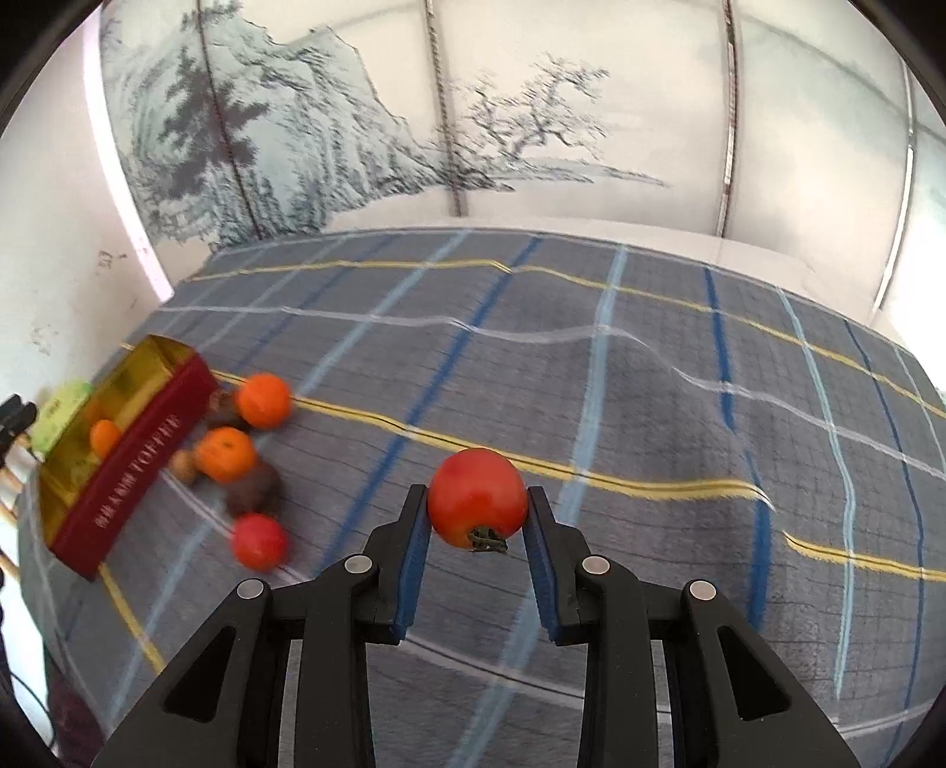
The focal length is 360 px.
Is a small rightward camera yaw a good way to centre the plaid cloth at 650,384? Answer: Yes.
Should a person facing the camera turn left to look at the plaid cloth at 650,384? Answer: Yes.
